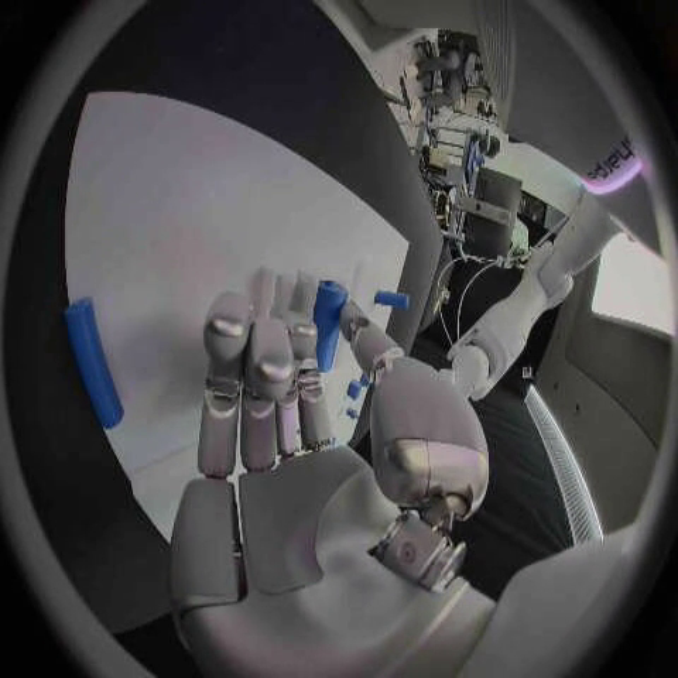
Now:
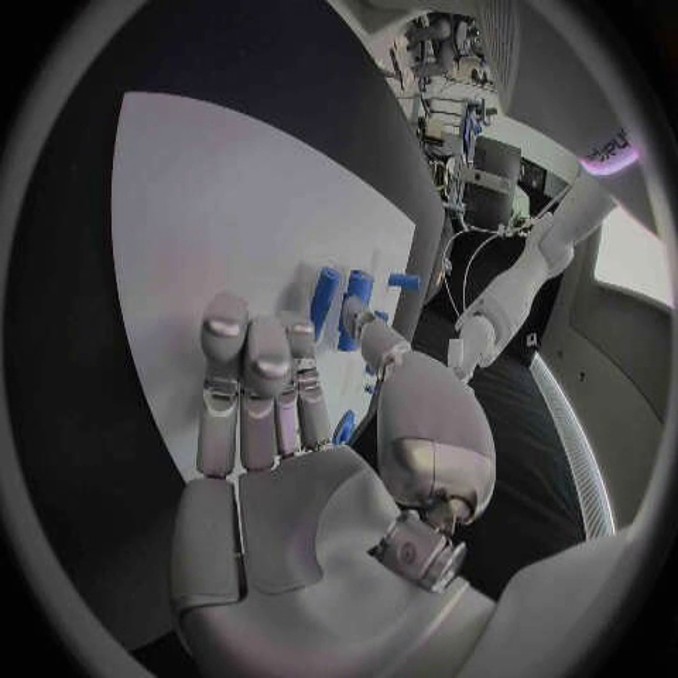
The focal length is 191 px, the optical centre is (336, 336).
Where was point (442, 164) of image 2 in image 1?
[444, 194]
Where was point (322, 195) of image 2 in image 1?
[303, 198]
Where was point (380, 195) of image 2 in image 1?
[371, 208]
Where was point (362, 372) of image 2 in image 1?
[345, 392]
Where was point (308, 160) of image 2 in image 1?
[289, 159]
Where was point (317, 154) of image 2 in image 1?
[300, 155]
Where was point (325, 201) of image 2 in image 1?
[306, 204]
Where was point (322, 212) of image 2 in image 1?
[302, 215]
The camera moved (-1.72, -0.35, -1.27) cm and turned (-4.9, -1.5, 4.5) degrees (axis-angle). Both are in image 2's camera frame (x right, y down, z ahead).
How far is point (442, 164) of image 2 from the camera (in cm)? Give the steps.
In image 1: (444, 194)
Lens distortion: too large to triangulate
Depth by eye ≈ 129.7 cm
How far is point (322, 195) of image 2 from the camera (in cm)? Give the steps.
In image 1: (303, 198)
Lens distortion: too large to triangulate
Depth by eye ≈ 13.2 cm
